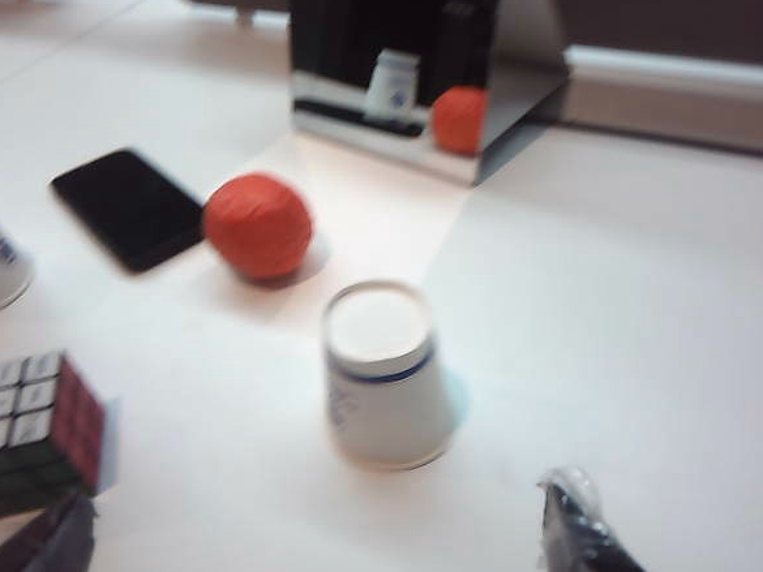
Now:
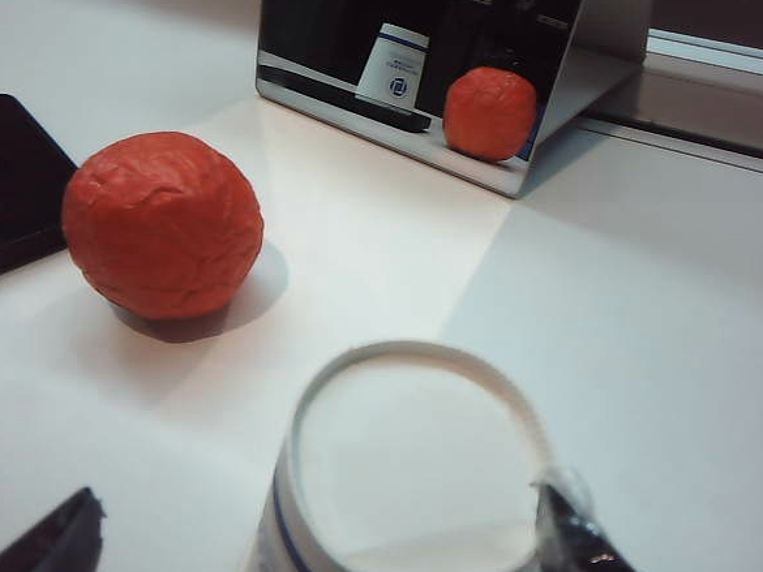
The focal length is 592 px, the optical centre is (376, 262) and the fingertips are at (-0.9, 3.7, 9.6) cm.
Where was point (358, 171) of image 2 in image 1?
[370, 175]
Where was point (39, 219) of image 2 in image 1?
[178, 228]
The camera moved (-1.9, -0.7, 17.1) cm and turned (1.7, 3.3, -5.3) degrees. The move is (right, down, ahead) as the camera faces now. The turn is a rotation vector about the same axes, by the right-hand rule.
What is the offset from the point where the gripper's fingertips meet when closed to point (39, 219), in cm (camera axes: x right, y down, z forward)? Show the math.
In image 1: (178, 228)
Lens distortion: small
With the camera's turn undone = (178, 228) rotated by (-1.7, -3.3, 5.3) degrees = (143, 225)
Shift in x = 143 - 39 = 104 px
Pixels from centre = 143 - 376 = -233 px
Depth = (focal length * move right - pixels from centre * move ahead) / shift = (592 * (-1.9) - (-233) * 17.1) / 104 = (-1124.8 - (-3984.3)) / 104 = 2859.5 / 104 = 27.5 cm
Right of the camera: about -15.5 cm
Down from the camera: about -2.0 cm
Offset = (right, down, depth) - fingertips = (-15.5, -2.0, 27.5) - (-0.9, 3.7, 9.6) = (-14.6, -5.7, 17.9) cm
If I closed now, would that point be between the fingertips? no
